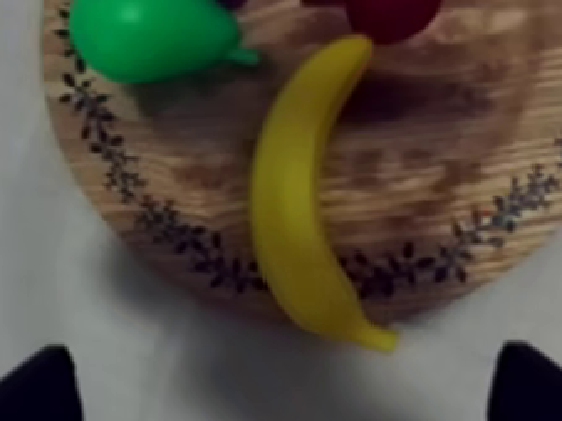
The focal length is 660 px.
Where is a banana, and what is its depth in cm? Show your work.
Pixel: (301, 270)
Opposite edges: (306, 61), (328, 337)
Apparent size = sqrt((328 - 306)**2 + (337 - 61)**2) = 277 px
Real size ~ 12.4 cm
Depth = focal length * real size / apparent size = 660 * 12.4 / 277 = 29.5 cm
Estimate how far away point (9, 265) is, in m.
0.334
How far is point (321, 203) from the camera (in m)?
0.316
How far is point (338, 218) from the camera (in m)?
0.314
